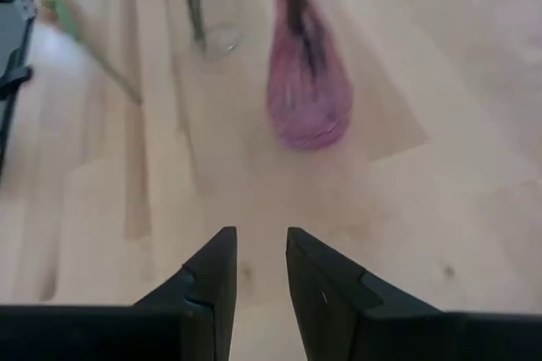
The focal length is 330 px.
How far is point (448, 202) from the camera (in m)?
0.220
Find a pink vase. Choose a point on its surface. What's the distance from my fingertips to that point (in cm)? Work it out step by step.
Where the fingertips would meet: at (264, 237), depth ≈ 10.9 cm
Pink vase: at (309, 85), depth ≈ 22.9 cm
Ahead = object depth − fingertip depth = 22.9 − 10.9 = 12.0 cm
Right of the fingertips ≈ 4.4 cm
Down from the fingertips ≈ -8.7 cm
Total distance = √(ahead² + right² + down²) = √(12.0² + 4.4² + (-8.7)²) = 15.5 cm
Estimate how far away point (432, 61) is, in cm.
27.6
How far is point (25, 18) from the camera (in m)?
0.535
